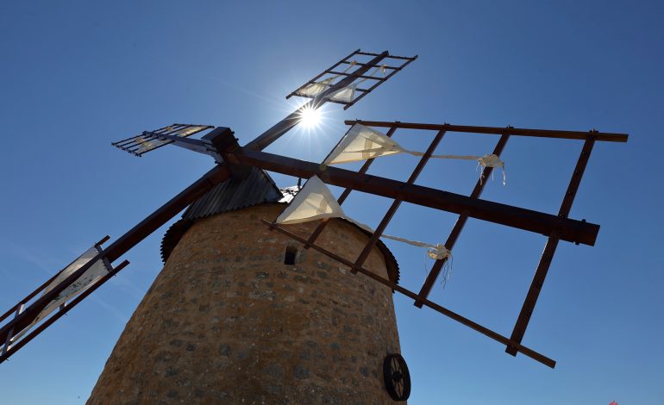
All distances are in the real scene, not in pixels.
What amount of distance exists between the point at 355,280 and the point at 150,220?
3657mm

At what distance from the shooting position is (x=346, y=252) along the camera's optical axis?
602 cm

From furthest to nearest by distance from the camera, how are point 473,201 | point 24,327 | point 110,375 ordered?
1. point 24,327
2. point 110,375
3. point 473,201

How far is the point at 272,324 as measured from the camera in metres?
4.76

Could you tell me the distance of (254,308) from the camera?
16.0 ft

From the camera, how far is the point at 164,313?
16.9 feet

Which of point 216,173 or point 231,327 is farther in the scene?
point 216,173

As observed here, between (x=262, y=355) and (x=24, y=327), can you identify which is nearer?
(x=262, y=355)

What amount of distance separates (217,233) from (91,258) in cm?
250

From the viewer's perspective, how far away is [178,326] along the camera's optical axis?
4906mm

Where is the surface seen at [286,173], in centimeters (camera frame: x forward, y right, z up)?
(616, -70, 45)

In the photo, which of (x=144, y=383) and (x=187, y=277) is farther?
(x=187, y=277)

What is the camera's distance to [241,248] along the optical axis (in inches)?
220

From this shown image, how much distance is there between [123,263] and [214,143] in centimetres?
249

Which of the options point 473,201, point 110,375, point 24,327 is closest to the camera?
point 473,201

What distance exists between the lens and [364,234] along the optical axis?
658 cm

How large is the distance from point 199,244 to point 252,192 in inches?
44.1

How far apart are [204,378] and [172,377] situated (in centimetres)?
39

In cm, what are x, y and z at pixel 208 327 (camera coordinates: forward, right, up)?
(477, -148, -150)

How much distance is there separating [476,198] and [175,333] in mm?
3850

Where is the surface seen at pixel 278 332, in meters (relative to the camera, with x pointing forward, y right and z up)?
(4.71, -0.63, -1.53)

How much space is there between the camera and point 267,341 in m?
4.62

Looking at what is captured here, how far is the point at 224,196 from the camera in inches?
259
